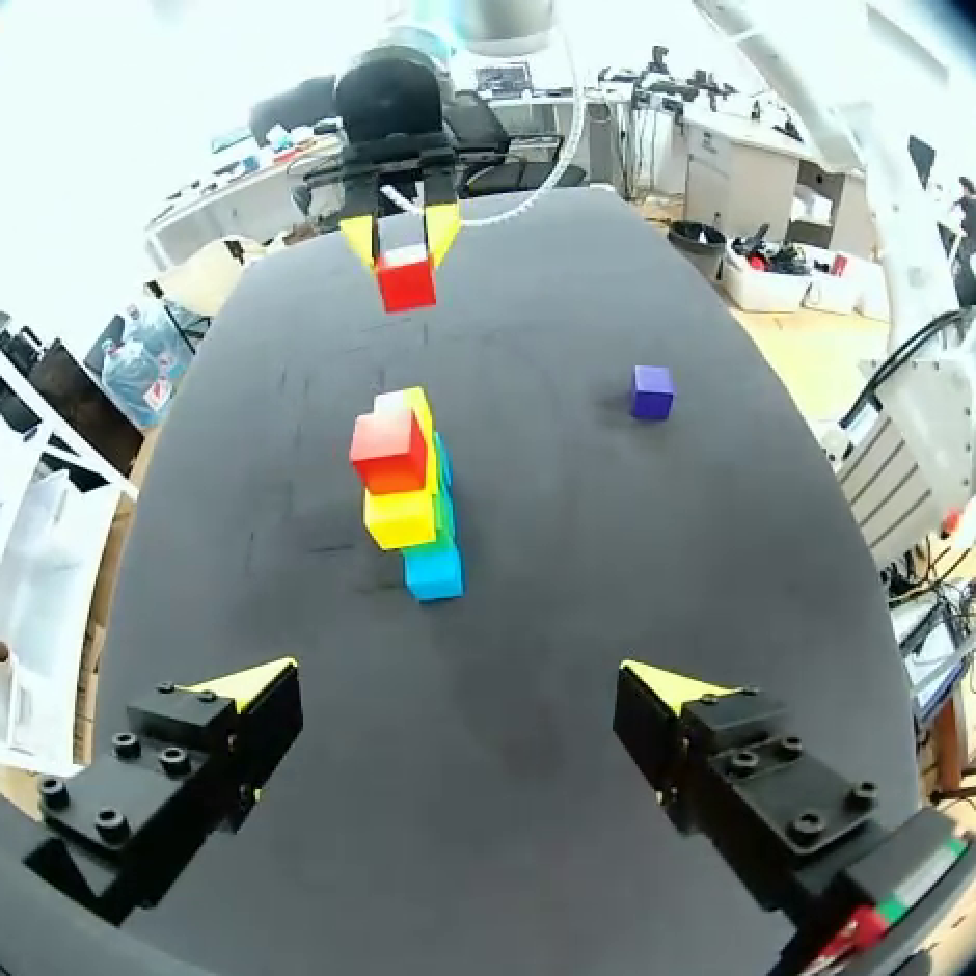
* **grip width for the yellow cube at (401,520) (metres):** 0.037
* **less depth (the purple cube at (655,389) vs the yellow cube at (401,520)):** yellow cube
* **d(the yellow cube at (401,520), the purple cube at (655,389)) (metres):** 0.223
